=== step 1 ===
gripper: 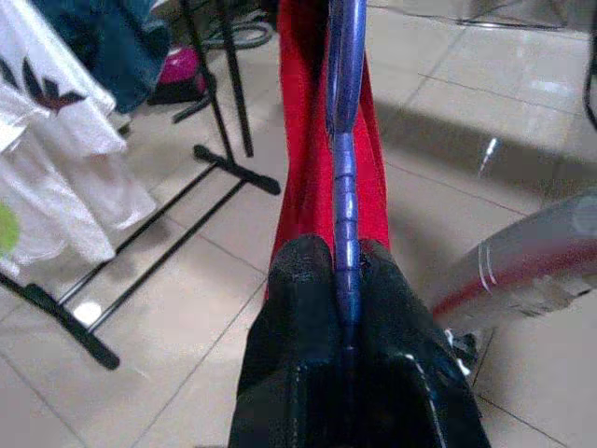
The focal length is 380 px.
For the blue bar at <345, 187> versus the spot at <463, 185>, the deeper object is the spot at <463, 185>.
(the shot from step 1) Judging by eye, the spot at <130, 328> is 0.94 m from the camera.
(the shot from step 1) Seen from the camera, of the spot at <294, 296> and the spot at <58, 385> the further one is the spot at <58, 385>.
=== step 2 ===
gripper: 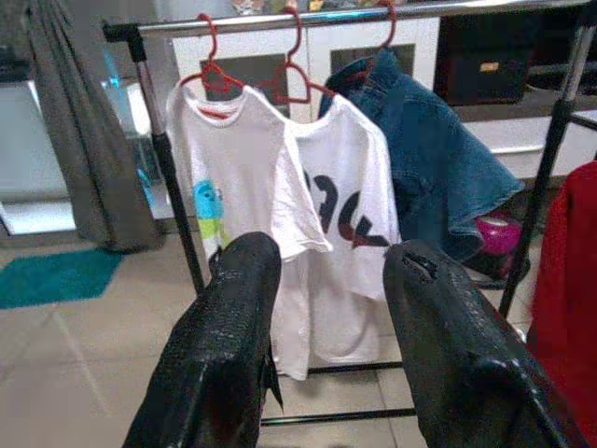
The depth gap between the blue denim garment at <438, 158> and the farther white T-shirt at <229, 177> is 0.09 m.
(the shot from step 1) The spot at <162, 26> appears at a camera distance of 0.65 m.
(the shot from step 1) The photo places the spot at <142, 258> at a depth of 1.06 m.
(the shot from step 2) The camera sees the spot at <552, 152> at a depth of 0.66 m.
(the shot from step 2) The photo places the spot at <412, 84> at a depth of 0.55 m.
